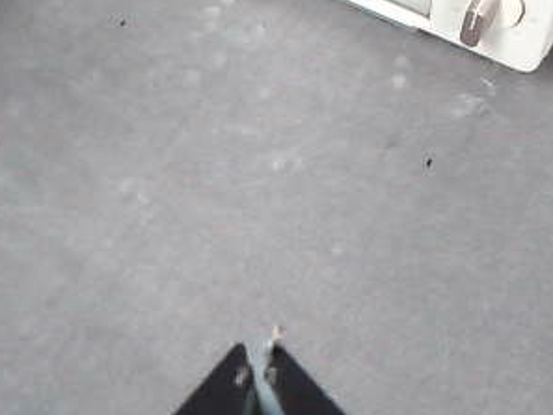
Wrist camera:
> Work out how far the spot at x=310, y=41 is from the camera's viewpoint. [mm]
approximately 520 mm
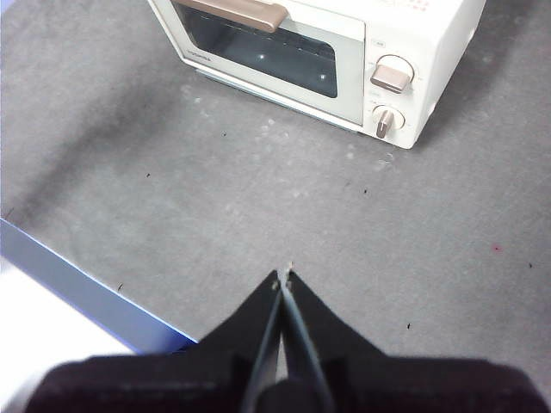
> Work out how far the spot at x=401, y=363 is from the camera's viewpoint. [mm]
approximately 57 mm
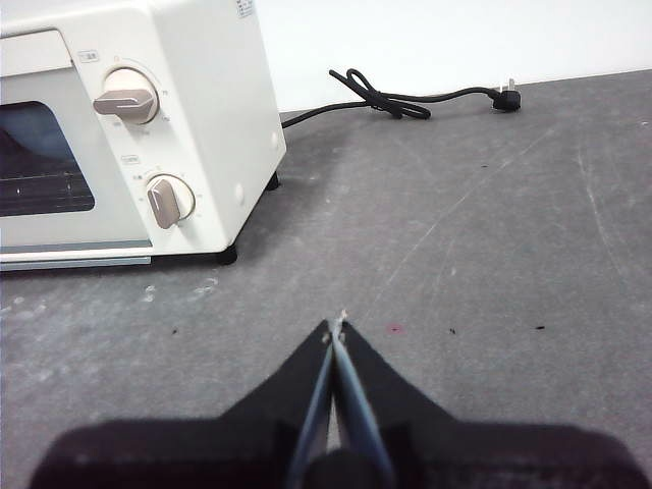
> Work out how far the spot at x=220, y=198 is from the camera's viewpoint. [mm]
approximately 351 mm
